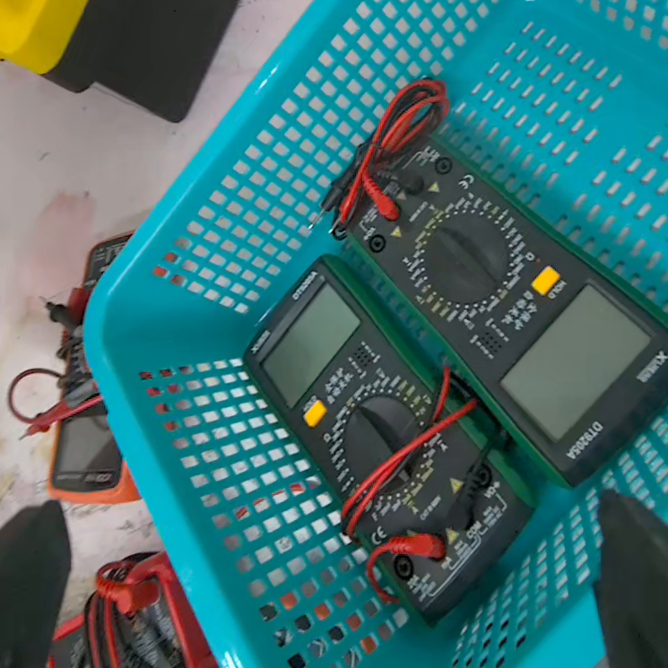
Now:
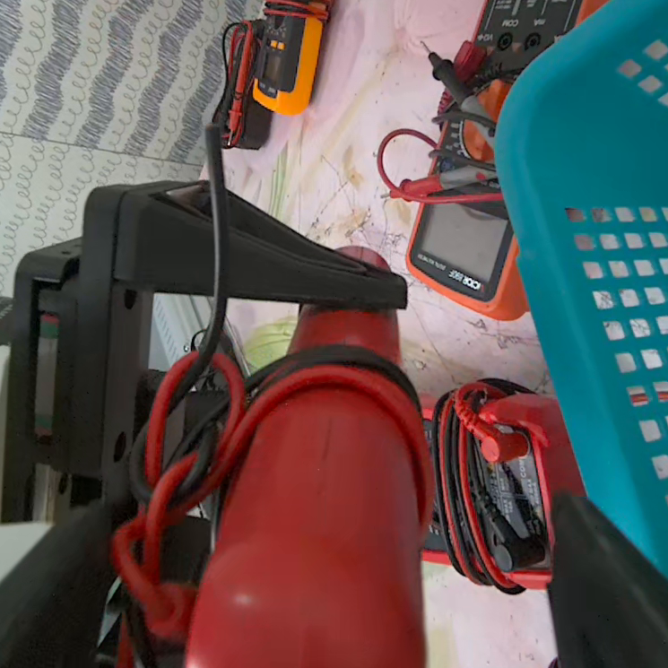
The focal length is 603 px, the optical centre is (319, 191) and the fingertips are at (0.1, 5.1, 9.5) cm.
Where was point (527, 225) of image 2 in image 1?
[109, 391]
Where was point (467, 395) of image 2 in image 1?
[107, 574]
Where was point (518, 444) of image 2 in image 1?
[151, 590]
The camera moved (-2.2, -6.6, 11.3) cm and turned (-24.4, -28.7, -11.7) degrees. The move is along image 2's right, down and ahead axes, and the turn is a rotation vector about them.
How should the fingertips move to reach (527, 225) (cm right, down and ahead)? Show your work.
In image 1: (109, 391)
Lens distortion: small, but non-square pixels can throw off triangulation
Depth ≈ 22.7 cm
Right of the camera = (x - centre x) * depth / focal length = (527 - 319) * 22.7 / 603 = 7.8 cm
Down from the camera = (y - centre y) * depth / focal length = (225 - 191) * 22.7 / 603 = 1.3 cm
Offset = (right, down, depth) - fingertips = (7.8, 1.3, 22.7) - (0.1, 5.1, 9.5) = (7.7, -3.8, 13.2) cm
Is that point where the fingertips would close? no
